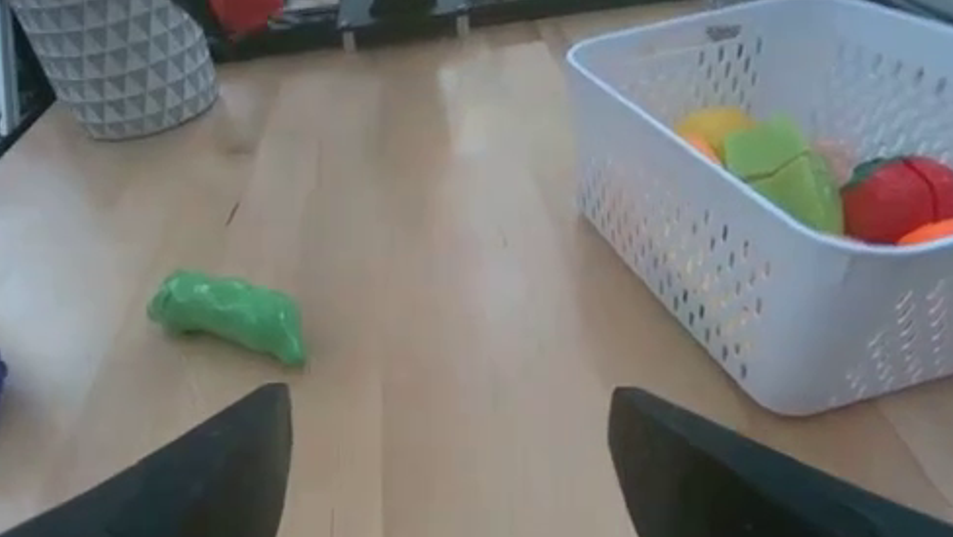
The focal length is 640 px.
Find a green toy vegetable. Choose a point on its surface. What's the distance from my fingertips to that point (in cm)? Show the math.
Where the fingertips would meet: pixel (451, 431), depth ≈ 10.9 cm
Green toy vegetable: pixel (225, 307), depth ≈ 29.8 cm
Ahead = object depth - fingertip depth = 29.8 - 10.9 = 18.9 cm
Right of the fingertips ≈ -8.8 cm
Down from the fingertips ≈ -2.6 cm
Straight-line distance = sqrt(ahead^2 + right^2 + down^2) = sqrt(18.9^2 + (-8.8)^2 + (-2.6)^2) = 21.0 cm
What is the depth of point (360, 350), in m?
0.300
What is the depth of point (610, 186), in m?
0.308
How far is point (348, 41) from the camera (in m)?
0.596
